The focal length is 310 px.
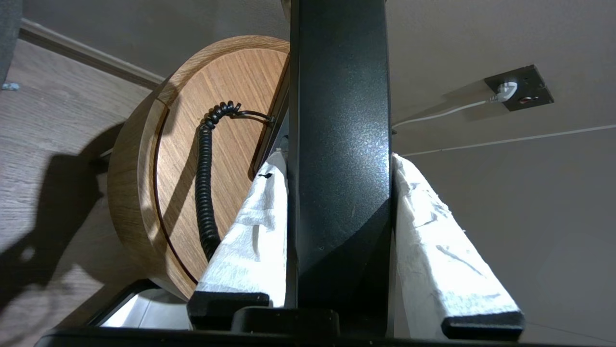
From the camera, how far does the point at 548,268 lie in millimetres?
792

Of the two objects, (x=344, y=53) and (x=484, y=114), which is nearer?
(x=344, y=53)

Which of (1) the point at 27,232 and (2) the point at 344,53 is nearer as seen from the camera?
(2) the point at 344,53

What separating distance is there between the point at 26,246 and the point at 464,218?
3.727 ft

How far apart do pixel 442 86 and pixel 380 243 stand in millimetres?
692

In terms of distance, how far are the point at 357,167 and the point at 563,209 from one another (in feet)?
3.164

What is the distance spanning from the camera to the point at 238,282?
2.54 inches

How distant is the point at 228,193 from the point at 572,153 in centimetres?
92.1

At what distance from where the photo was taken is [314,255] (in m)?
0.093

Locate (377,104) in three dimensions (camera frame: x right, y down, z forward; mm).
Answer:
(21, -24, 99)

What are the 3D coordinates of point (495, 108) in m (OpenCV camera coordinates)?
(0.457, -0.177, 0.772)

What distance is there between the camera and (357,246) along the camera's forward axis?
0.308ft

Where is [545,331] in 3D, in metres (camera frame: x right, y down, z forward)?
(0.562, 0.363, 0.750)

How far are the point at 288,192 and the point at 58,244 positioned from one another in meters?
0.875

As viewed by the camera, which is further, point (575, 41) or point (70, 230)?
point (70, 230)

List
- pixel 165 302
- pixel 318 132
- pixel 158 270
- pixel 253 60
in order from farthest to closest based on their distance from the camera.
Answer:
pixel 165 302
pixel 253 60
pixel 158 270
pixel 318 132

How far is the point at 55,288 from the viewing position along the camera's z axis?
72.6 centimetres

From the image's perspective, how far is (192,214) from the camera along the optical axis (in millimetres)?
362

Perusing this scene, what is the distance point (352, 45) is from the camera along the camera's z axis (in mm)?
101

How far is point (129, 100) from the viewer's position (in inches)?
32.37

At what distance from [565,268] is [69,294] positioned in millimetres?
1209

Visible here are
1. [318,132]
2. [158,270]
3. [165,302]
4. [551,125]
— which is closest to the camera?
[318,132]

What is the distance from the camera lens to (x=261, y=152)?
1.387ft
